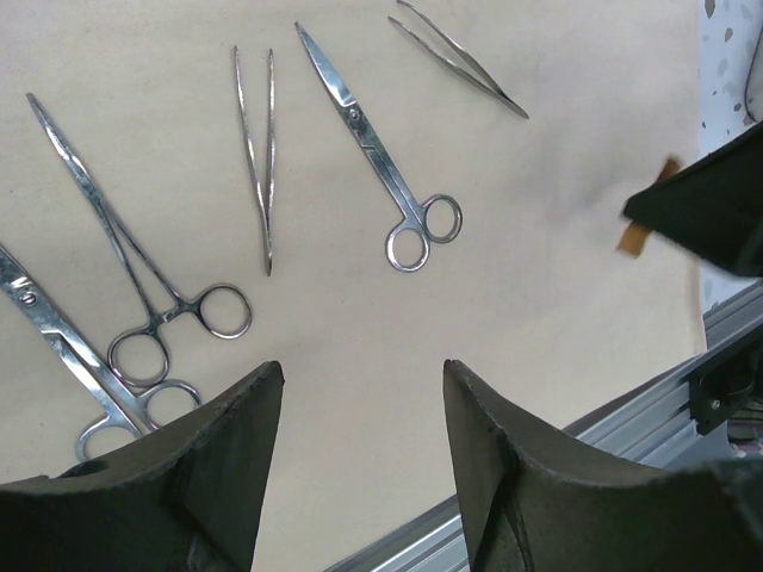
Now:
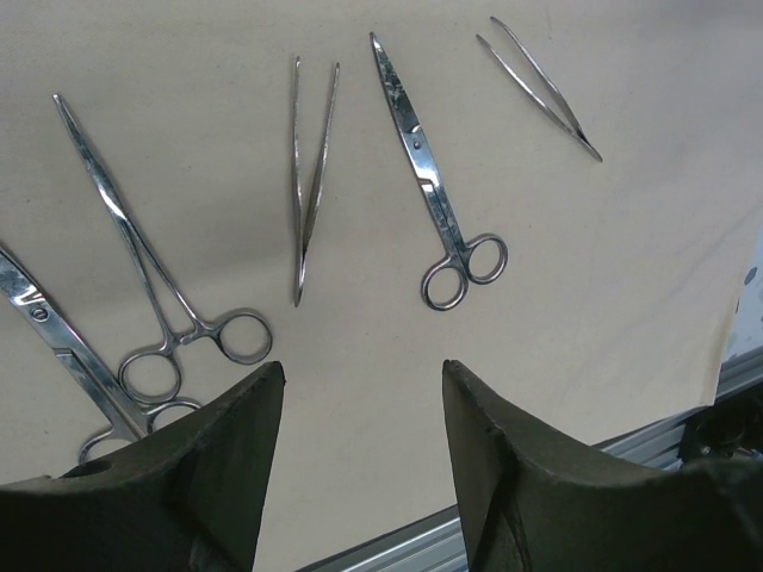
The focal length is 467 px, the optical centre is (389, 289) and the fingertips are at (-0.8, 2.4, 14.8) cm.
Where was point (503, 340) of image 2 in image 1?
[476, 299]
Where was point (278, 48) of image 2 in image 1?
[217, 40]
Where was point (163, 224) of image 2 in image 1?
[135, 206]
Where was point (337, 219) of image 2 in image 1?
[295, 190]
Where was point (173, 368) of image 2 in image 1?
[159, 348]
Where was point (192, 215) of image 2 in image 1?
[161, 195]
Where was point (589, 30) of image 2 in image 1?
[487, 5]
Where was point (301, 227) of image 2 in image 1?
[262, 201]
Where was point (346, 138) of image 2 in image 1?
[290, 116]
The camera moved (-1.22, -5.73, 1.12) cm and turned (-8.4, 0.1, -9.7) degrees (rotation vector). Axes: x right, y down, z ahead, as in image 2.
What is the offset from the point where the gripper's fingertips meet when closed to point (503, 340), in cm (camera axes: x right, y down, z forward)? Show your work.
Match in image 1: (476, 299)
Lens distortion: small
Corrected for the turn = (476, 299) rotated by (8.4, -0.1, 9.7) degrees = (478, 245)
Parallax in y = 245 - 340 = -95 px
Pixels from centre = 245 - 289 = -44 px
Depth = (focal length * move down - pixels from centre * move ahead) / parallax = (467 * (-5.73) - (-44) * 1.12) / (-95) = (-2675.91 - (-49.28)) / (-95) = -2626.63 / (-95) = 27.6 cm
Right of the camera = (x - centre x) * depth / focal length = (503 - 389) * 27.6 / 467 = 6.7 cm
Down from the camera = (y - centre y) * depth / focal length = (340 - 289) * 27.6 / 467 = 3.0 cm
From the fingertips = (right, down, depth) - fingertips = (6.7, 3.0, 27.6) - (-0.8, 2.4, 14.8) = (7.5, 0.6, 12.8) cm
Between the fingers? no
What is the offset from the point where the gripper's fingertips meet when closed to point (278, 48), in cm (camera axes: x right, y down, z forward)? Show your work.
Match in image 1: (217, 40)
Lens distortion: small
Corrected for the turn = (217, 40) rotated by (8.4, -0.1, 9.7) degrees = (254, -86)
Parallax in y = -86 - 48 = -134 px
Pixels from centre = -86 - 289 = -375 px
Depth = (focal length * move down - pixels from centre * move ahead) / parallax = (467 * (-5.73) - (-375) * 1.12) / (-134) = (-2675.91 - (-420)) / (-134) = -2255.91 / (-134) = 16.8 cm
Right of the camera ~ -4.1 cm
Down from the camera ~ -8.8 cm
From the fingertips = (right, down, depth) - fingertips = (-4.1, -8.8, 16.8) - (-0.8, 2.4, 14.8) = (-3.3, -11.2, 2.0) cm
Between the fingers? no
